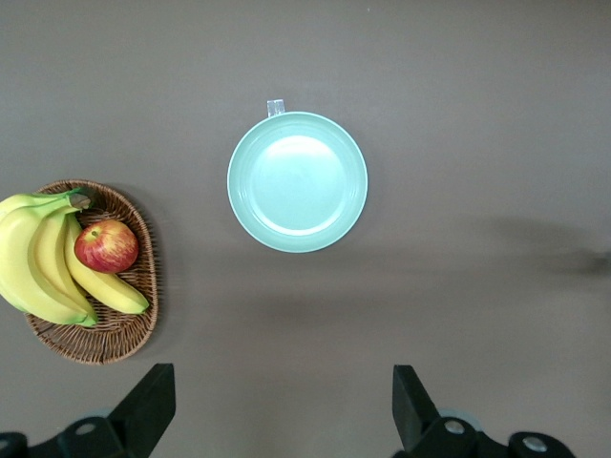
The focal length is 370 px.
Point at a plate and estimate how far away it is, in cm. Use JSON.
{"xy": [298, 171], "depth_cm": 53.8}
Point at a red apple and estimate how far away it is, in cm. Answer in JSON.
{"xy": [107, 243], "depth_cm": 49.4}
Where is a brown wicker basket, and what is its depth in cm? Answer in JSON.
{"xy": [119, 334], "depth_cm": 57.2}
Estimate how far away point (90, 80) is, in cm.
52.7
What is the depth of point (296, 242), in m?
0.54
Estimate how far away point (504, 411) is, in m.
0.60
